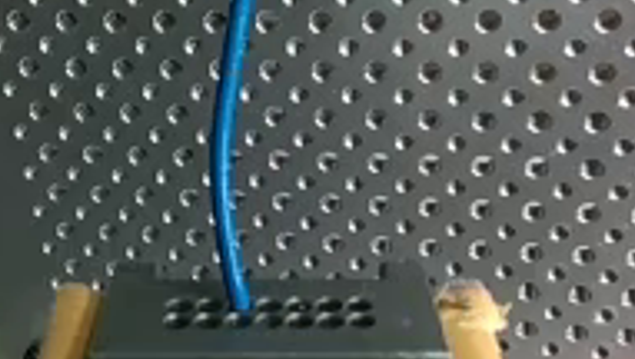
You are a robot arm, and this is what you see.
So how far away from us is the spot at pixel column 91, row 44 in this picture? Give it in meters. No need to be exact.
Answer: ~0.38 meters
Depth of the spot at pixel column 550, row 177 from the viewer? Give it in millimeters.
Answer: ~389 millimeters
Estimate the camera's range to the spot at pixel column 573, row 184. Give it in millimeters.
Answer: ~388 millimeters
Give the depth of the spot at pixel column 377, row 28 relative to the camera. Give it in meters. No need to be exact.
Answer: ~0.37 meters
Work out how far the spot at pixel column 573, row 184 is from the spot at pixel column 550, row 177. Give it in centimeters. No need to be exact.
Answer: ~1 centimeter
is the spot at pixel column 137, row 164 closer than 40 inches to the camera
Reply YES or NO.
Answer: YES
